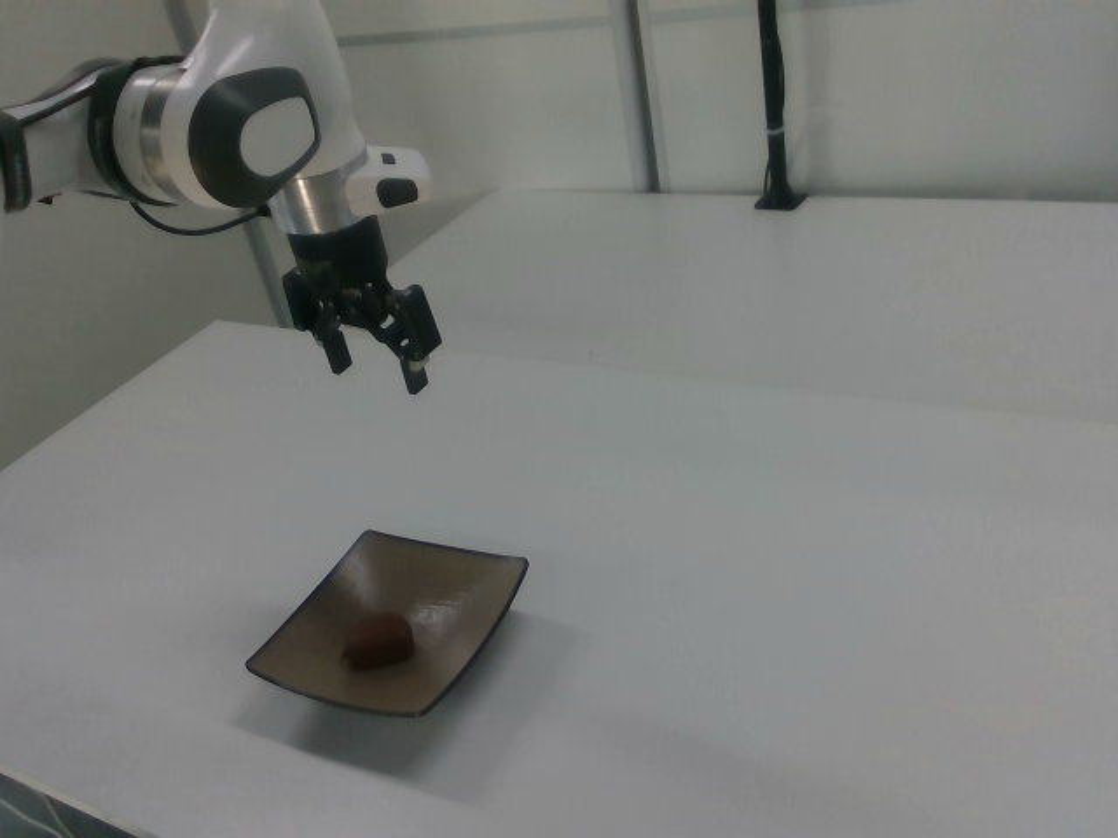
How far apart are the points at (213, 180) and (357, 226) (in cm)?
16.3
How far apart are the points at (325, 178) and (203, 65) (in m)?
0.12
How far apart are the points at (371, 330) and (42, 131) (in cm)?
29.3
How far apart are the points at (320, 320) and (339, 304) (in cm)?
3.1
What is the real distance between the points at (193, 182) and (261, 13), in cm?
13.0
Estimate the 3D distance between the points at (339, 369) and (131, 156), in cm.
30.4
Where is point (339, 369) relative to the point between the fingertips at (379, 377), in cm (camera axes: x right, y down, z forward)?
-4.0, -0.9, 1.6
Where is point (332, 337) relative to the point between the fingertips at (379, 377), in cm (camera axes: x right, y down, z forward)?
-4.3, -3.7, 0.0
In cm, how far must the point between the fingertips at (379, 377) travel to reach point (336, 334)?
5.7
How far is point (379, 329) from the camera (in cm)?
90.3
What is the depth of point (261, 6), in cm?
73.7
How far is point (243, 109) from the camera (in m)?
0.71
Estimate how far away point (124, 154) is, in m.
0.73
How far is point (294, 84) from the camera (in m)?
0.75
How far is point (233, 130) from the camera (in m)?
0.71
